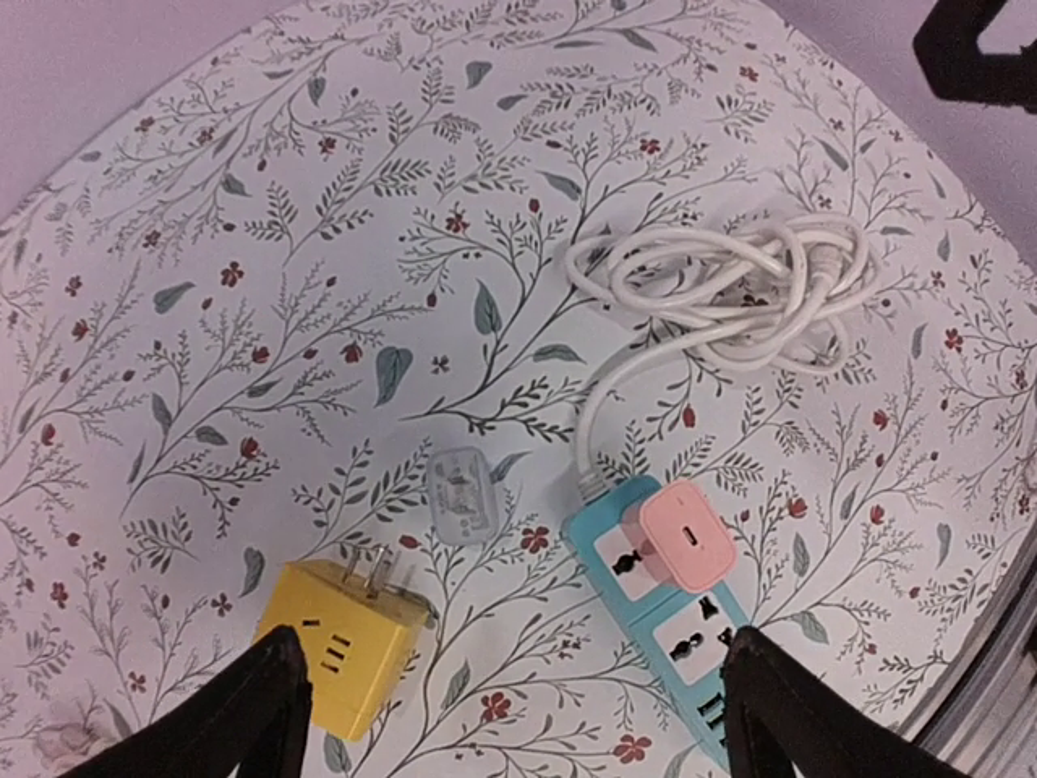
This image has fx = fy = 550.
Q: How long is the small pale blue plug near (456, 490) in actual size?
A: 4.2 centimetres.
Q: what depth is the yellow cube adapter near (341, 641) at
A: 19.6 centimetres.
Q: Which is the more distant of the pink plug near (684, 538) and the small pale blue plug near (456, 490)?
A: The small pale blue plug.
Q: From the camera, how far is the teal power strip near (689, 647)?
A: 22.1 centimetres.
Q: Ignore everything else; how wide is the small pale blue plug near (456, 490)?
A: 2.8 centimetres.
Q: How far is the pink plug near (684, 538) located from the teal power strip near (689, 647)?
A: 6.8 centimetres.
